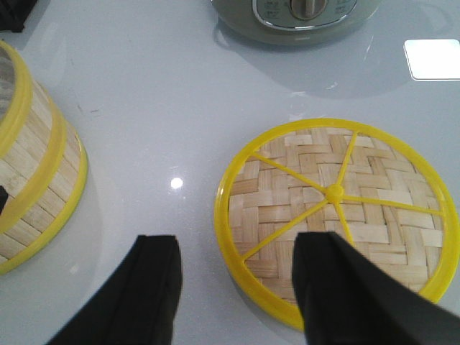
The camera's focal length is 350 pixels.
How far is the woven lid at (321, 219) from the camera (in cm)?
32.9
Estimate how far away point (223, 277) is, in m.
0.33
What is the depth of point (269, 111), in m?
0.44
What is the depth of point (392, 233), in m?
0.31
